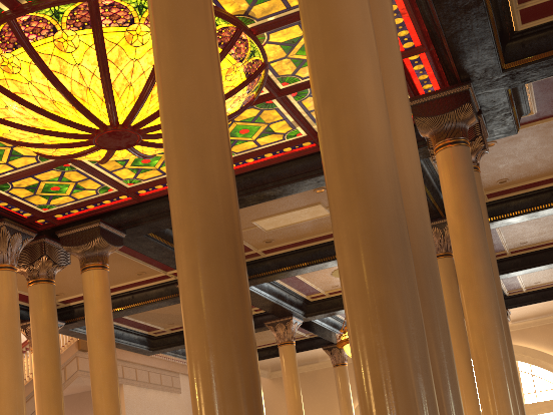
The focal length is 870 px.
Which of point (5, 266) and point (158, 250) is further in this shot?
point (158, 250)

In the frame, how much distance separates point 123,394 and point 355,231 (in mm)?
18693

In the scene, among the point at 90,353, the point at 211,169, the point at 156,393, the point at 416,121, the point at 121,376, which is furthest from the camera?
the point at 156,393

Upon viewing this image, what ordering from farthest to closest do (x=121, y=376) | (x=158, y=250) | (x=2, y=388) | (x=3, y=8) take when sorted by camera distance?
(x=121, y=376) → (x=158, y=250) → (x=2, y=388) → (x=3, y=8)

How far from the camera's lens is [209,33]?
4.73 m

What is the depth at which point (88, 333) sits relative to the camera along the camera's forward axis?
35.7 feet

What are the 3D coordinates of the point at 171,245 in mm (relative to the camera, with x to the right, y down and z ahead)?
(-1506, 553, 12657)

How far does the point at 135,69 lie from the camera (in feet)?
24.8

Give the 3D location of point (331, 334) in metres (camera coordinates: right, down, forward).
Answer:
(1.41, 3.14, 21.43)

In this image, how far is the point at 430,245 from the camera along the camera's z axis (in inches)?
190

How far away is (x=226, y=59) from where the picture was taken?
7946 mm

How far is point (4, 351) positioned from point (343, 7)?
7378 mm

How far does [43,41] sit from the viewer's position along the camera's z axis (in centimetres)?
727

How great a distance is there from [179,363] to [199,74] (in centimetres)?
2111

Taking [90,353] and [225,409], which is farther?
[90,353]

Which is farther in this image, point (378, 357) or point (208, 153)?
point (208, 153)

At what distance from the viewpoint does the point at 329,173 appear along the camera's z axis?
13.7ft

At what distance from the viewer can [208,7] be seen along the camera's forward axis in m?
4.80

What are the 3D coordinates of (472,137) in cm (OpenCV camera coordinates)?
(212, -74, 970)

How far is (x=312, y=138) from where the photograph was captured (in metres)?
10.3

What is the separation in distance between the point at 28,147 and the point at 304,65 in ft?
9.29

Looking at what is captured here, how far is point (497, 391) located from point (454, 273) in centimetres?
496

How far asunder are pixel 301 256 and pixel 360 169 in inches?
416
